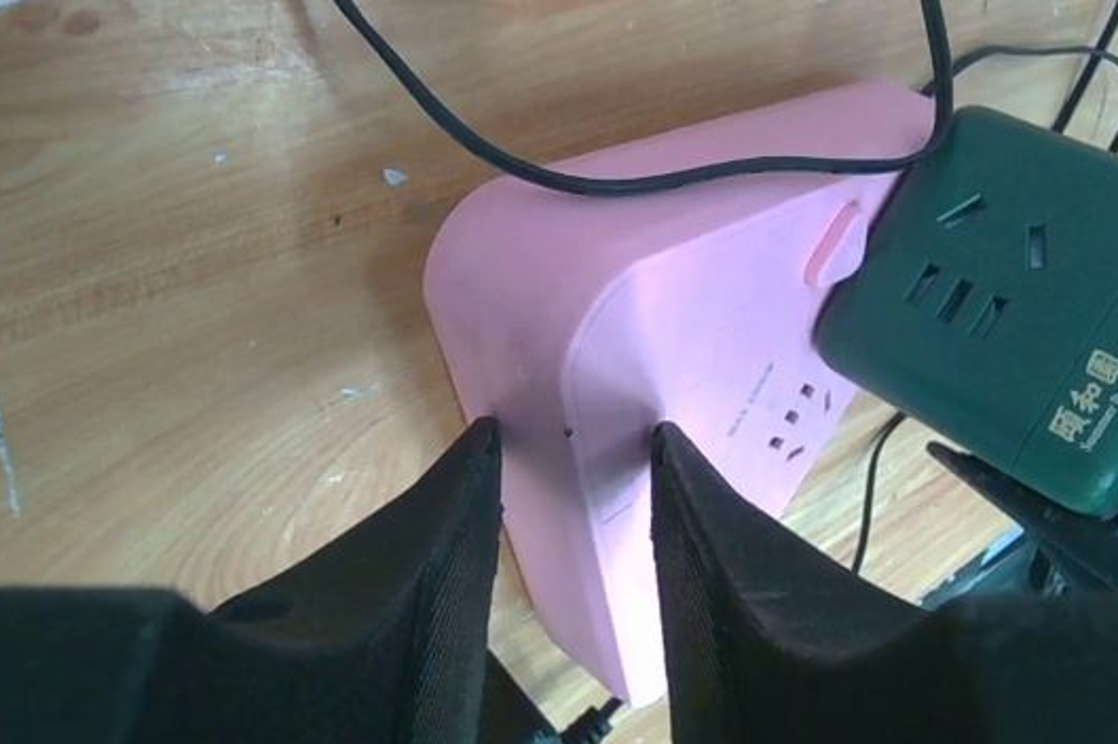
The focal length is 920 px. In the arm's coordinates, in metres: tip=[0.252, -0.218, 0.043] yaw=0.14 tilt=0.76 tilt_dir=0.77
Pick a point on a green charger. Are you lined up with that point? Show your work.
Green charger: pixel (1034, 315)
Going straight down, the gripper lands at: (576, 427)
Offset right in the image ≈ 0.070 m
Offset up in the image ≈ 0.015 m
Image right, in the arm's axes = (cos(yaw), sin(yaw)) = (cos(0.14), sin(0.14)) = (0.990, 0.140)
Image up, in the arm's axes = (-sin(yaw), cos(yaw)) = (-0.140, 0.990)
Move = offset right × image right + offset up × image up = 0.070 × (0.990, 0.140) + 0.015 × (-0.140, 0.990) = (0.067, 0.025) m
Target = tip + move = (0.252, -0.218) + (0.067, 0.025) = (0.319, -0.193) m
Length of the move = √(0.067² + 0.025²) = 0.072 m
Lined up (within 0.02 m)? 0.072 ≥ 0.02, so no
